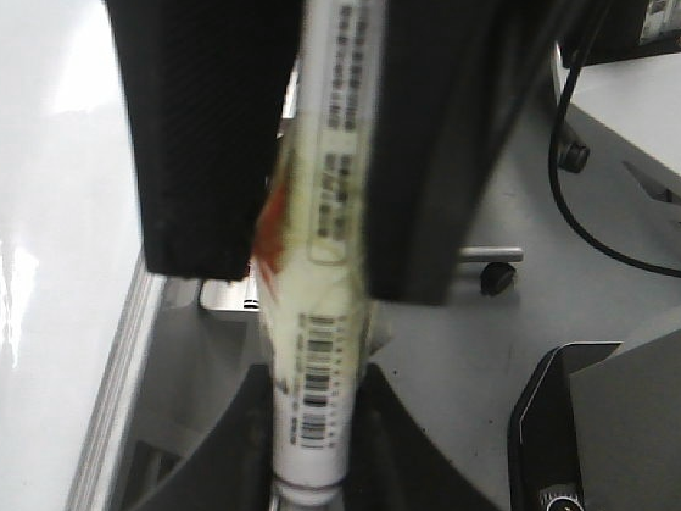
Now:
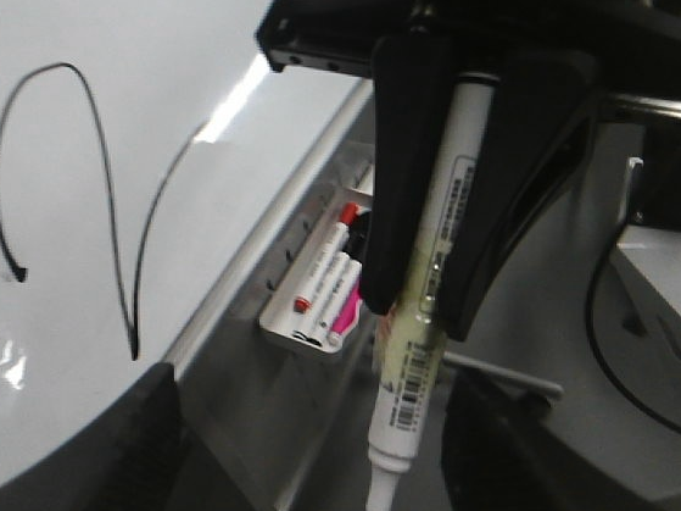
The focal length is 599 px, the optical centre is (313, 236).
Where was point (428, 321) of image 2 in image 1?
moved
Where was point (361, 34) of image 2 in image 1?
moved
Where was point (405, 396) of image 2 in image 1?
moved
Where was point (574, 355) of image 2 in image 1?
[523, 213]
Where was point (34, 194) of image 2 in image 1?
out of view
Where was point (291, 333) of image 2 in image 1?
[242, 304]
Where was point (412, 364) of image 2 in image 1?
moved
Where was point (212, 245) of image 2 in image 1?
[110, 243]
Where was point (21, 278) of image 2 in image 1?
out of view
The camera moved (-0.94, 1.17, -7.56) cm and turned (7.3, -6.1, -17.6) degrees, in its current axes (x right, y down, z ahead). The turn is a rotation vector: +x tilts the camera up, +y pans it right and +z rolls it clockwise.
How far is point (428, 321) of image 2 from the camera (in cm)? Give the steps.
In image 1: it moved, so can't triangulate
Depth ≈ 16.0 cm
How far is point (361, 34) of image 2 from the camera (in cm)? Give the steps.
In image 1: it moved, so can't triangulate
Depth ≈ 19.0 cm
